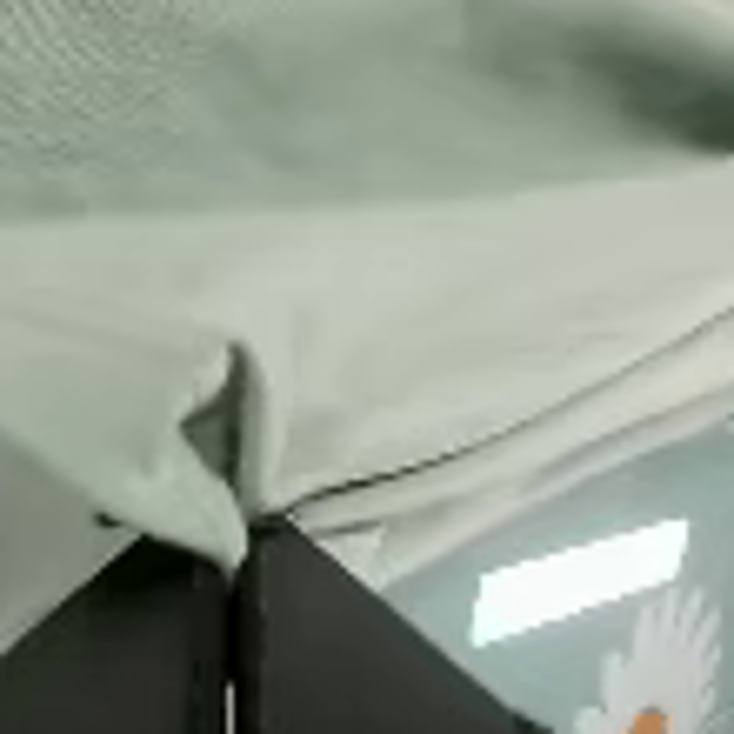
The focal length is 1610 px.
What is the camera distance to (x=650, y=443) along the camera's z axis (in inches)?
18.53

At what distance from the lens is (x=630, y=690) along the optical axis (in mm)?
507

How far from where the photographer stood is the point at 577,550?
0.449 m

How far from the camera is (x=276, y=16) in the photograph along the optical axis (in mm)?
271

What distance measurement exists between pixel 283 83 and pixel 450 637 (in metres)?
0.174

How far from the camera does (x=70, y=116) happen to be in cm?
24.5

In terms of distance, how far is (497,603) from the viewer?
0.418m

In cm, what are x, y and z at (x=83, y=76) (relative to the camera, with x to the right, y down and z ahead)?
(-4.4, -4.5, 24.5)

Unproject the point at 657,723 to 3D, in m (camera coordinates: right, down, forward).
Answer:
(0.094, 0.116, 0.533)

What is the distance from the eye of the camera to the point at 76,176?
9.88 inches

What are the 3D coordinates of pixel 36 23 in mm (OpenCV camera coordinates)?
(-49, -51, 235)

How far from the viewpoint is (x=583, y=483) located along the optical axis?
0.442 m

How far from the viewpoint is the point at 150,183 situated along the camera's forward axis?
263 mm
